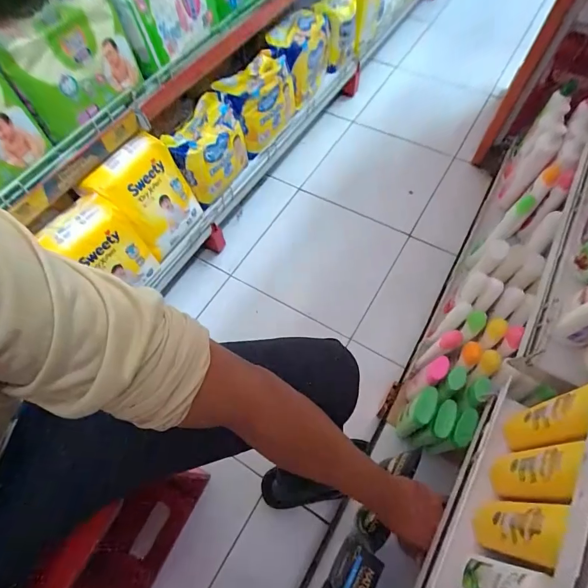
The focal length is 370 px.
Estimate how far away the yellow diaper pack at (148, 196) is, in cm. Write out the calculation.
Edge pixels: (110, 156), (190, 228)
Real size ≈ 24.8 cm
Size in pixels = √((190 − 110)² + (228 − 156)²) = 108 px
Depth = focal length × real size / size in pixels = 370 × 24.8 / 108 = 85.0 cm
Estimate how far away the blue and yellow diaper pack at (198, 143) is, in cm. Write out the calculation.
Edge pixels: (214, 92), (205, 208)
Real size ≈ 30.2 cm
Size in pixels = √((214 − 205)² + (208 − 92)²) = 116 px
Depth = focal length × real size / size in pixels = 370 × 30.2 / 116 = 96.3 cm
